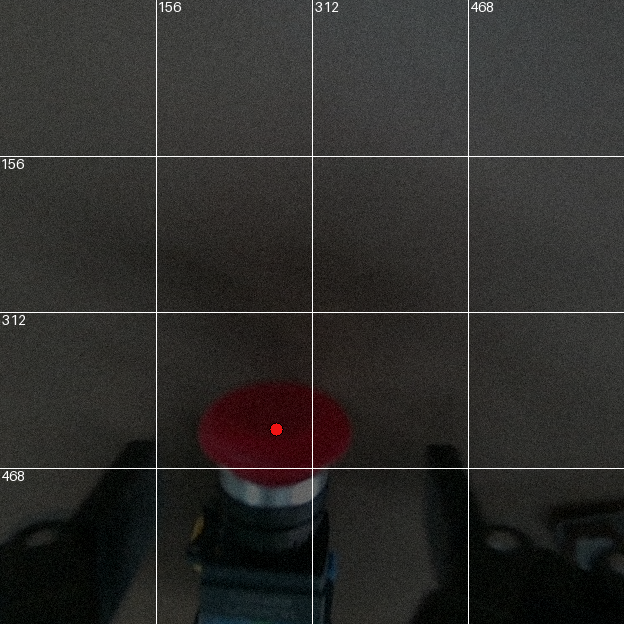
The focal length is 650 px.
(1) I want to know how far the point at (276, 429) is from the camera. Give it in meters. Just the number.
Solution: 0.16
